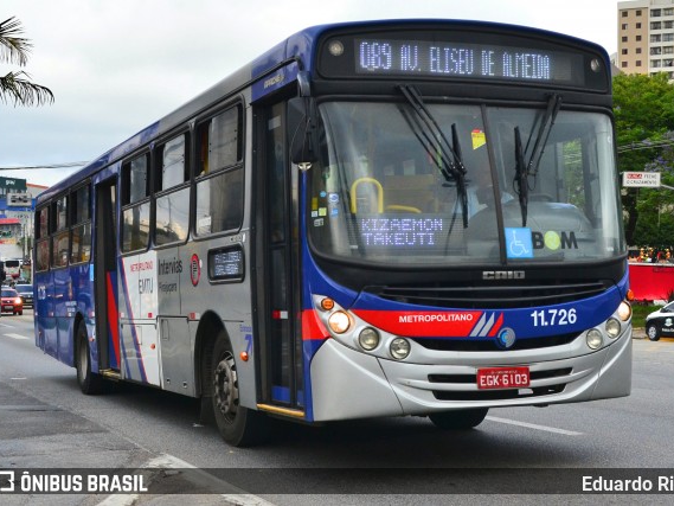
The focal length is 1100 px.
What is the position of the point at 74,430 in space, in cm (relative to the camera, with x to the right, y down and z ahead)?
(-267, 180, 1119)

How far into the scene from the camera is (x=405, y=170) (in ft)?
25.2

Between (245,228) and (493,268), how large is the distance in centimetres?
224

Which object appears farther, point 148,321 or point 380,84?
point 148,321

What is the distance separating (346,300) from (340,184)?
32.1 inches

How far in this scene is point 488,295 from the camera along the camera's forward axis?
7616 mm

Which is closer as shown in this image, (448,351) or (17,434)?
(448,351)

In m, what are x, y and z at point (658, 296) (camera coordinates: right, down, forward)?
(20.06, 2.74, 68.63)

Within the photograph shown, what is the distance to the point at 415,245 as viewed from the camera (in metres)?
7.56

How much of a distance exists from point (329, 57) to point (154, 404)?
729 centimetres

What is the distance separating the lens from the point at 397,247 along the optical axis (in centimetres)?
754

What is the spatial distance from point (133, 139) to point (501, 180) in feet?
20.7

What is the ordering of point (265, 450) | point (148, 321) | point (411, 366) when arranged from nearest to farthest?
1. point (411, 366)
2. point (265, 450)
3. point (148, 321)

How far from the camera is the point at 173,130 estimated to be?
36.5 feet

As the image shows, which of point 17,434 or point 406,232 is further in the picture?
point 17,434

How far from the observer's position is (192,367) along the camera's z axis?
33.8 feet

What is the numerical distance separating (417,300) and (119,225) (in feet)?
22.0

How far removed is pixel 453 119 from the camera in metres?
7.88

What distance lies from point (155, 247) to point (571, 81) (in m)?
5.10

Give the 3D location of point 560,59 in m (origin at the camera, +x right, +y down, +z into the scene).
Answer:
(1.72, -1.48, 8.44)

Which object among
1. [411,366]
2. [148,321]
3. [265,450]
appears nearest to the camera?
[411,366]

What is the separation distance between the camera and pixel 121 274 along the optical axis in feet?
43.5

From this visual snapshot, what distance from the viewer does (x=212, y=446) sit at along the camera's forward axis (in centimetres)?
985
